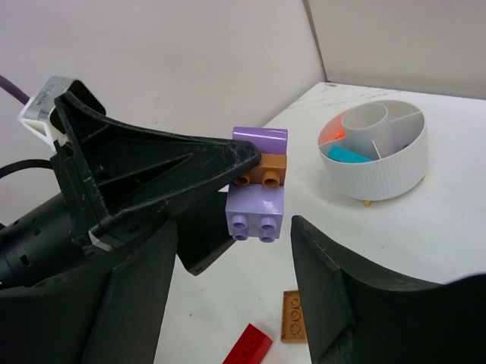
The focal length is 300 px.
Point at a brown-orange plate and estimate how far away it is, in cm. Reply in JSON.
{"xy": [293, 315], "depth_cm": 37.3}
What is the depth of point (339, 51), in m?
0.732
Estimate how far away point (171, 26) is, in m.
0.595
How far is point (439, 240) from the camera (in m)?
0.370
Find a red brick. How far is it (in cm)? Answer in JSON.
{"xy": [247, 349], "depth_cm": 35.7}
